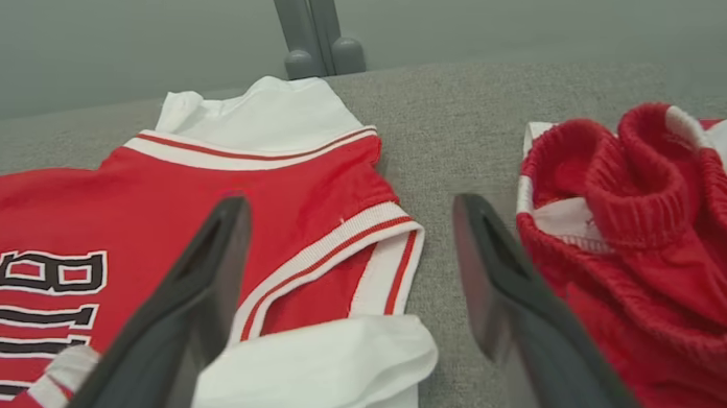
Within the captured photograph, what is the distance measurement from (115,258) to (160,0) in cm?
42.3

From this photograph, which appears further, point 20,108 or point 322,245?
point 20,108

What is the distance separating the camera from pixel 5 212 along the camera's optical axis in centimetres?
25.9

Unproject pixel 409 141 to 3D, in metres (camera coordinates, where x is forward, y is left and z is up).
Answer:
(0.272, -0.025, 0.033)

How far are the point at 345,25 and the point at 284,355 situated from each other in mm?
471

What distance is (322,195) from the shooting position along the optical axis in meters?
0.237

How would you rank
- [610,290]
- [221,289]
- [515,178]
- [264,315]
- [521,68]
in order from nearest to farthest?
1. [221,289]
2. [610,290]
3. [264,315]
4. [515,178]
5. [521,68]

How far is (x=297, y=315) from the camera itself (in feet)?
0.645

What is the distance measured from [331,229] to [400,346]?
2.45 inches

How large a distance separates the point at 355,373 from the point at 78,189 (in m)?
0.182

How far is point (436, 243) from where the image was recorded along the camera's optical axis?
221 millimetres

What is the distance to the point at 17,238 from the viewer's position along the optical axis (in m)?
0.242

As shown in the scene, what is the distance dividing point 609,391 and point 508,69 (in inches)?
11.03

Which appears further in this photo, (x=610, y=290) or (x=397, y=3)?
(x=397, y=3)

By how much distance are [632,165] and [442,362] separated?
9.5cm

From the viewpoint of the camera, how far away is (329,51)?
0.597 meters

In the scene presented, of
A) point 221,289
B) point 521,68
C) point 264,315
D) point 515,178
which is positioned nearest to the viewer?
point 221,289

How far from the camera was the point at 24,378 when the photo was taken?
192mm

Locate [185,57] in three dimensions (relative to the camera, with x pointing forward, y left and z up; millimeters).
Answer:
(602, 215, 177)

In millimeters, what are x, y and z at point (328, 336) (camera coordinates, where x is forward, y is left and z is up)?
(181, 12, -46)

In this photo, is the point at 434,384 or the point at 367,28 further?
the point at 367,28

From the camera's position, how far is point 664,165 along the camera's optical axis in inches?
6.71

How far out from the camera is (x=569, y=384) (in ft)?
0.230
